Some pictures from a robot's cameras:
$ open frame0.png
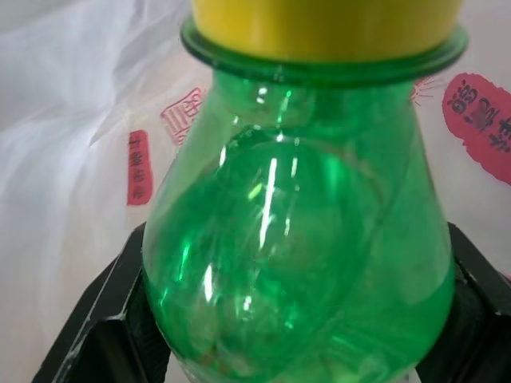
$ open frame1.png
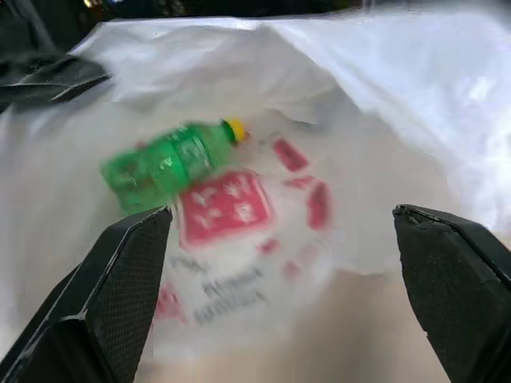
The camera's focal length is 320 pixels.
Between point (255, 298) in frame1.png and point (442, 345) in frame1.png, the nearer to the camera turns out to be point (442, 345) in frame1.png.
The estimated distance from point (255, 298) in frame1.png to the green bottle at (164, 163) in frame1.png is 12.8 cm.
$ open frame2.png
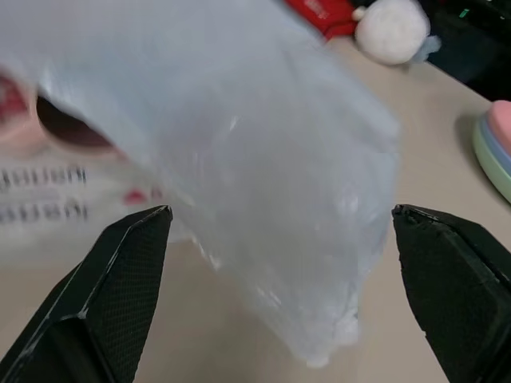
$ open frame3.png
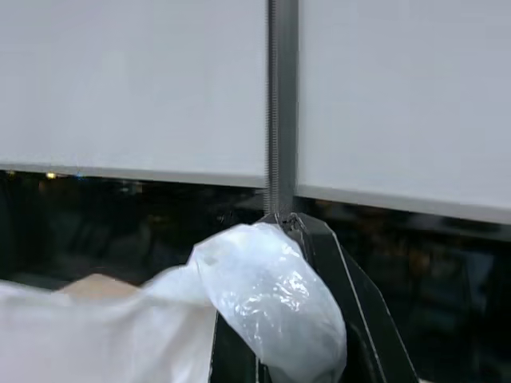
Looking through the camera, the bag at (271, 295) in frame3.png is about 6.1 cm away.
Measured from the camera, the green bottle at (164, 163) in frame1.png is 25.6 cm away.
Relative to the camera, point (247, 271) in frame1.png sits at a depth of 25.1 cm.
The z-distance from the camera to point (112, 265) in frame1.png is 6.5 cm.
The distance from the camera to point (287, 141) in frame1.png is 32.2 cm.
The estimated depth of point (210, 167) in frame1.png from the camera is 27.3 cm.
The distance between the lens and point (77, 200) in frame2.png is 16.1 cm.
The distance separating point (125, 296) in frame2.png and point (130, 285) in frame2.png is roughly 0.3 cm.
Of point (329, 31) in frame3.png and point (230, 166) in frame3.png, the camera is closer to point (329, 31) in frame3.png.
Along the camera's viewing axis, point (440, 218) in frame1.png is 8.1 cm out.
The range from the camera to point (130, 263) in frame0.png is 7.0 cm.
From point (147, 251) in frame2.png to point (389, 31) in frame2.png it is 44.6 cm.
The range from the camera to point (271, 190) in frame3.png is 61.1 cm.
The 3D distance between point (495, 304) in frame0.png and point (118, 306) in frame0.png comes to 7.4 cm.
